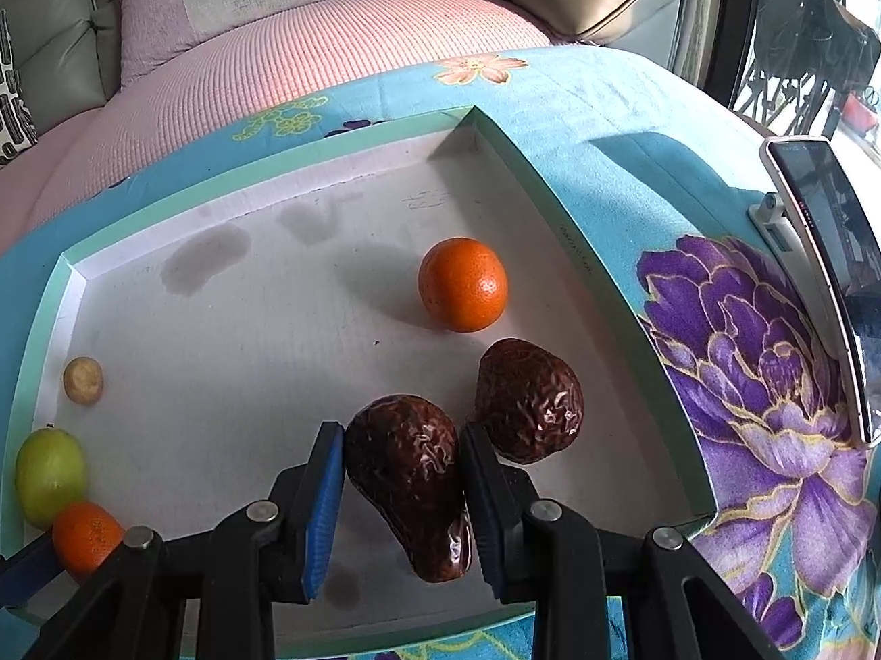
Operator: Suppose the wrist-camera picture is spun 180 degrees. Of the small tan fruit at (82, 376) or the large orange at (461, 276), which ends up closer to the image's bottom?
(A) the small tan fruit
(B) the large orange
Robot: (B) the large orange
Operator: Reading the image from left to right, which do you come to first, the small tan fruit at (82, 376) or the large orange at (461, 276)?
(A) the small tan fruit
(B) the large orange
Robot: (A) the small tan fruit
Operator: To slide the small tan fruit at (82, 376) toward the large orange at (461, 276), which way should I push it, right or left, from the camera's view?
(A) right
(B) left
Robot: (A) right
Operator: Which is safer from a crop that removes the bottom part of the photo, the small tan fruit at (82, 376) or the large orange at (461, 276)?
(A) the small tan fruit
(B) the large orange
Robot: (B) the large orange
